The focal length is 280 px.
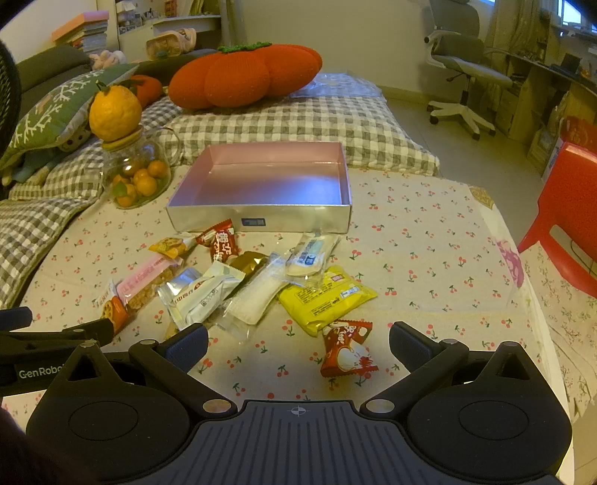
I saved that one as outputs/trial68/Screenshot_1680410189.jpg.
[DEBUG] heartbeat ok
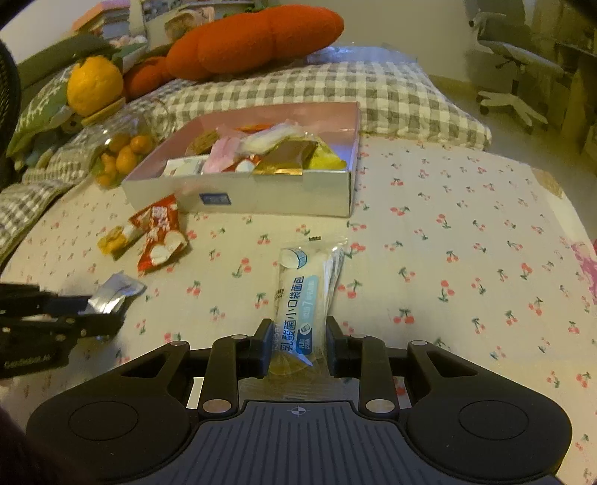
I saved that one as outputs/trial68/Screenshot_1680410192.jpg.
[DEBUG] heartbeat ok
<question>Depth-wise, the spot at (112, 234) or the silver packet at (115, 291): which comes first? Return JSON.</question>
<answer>{"value": "silver packet at (115, 291)"}</answer>
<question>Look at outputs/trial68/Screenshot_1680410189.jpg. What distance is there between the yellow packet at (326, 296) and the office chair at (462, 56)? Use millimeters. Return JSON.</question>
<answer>{"value_mm": 2096}</answer>
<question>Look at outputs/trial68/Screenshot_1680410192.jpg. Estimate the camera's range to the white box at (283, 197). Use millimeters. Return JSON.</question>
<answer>{"value_mm": 237}</answer>
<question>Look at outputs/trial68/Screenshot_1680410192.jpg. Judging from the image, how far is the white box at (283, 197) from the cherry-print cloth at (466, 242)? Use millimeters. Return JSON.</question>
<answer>{"value_mm": 164}</answer>
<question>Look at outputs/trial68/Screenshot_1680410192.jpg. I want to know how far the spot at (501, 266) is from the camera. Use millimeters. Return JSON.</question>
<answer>{"value_mm": 187}</answer>
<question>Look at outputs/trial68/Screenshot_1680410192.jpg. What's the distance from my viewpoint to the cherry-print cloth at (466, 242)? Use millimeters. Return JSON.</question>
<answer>{"value_mm": 208}</answer>
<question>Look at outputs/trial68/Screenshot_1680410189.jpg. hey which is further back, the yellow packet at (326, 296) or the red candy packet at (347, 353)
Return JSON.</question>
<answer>{"value": "yellow packet"}</answer>
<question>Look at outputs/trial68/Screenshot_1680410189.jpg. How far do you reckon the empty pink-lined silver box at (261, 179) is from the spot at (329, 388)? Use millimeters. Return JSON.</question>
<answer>{"value_mm": 361}</answer>
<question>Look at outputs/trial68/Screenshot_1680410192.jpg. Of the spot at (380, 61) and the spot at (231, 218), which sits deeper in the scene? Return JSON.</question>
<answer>{"value": "spot at (380, 61)"}</answer>
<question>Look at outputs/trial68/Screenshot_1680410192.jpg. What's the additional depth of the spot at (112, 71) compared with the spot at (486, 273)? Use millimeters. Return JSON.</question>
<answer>{"value_mm": 93}</answer>
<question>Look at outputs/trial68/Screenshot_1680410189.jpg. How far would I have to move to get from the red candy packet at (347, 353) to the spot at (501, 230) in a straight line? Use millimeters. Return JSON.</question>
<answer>{"value_mm": 365}</answer>
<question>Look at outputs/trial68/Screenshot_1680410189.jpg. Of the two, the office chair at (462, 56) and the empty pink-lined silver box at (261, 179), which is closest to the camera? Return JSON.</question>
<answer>{"value": "empty pink-lined silver box"}</answer>
